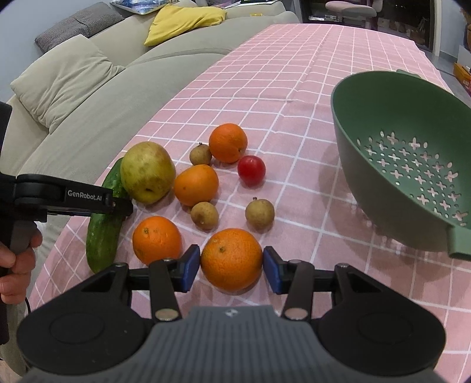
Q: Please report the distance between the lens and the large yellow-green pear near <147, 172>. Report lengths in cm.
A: It's 19.8cm away.
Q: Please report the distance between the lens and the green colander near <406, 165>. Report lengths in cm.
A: It's 18.9cm away.
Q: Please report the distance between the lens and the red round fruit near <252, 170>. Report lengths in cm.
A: It's 20.6cm away.
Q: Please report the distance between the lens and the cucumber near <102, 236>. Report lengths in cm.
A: It's 17.8cm away.
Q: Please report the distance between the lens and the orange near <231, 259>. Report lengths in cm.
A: It's 12.6cm away.
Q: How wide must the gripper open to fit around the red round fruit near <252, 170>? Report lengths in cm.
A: About 2.7cm.
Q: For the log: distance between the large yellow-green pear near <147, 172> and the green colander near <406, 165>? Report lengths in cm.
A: Roughly 27.6cm in a straight line.
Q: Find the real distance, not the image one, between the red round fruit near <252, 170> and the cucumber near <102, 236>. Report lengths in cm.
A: About 15.6cm.
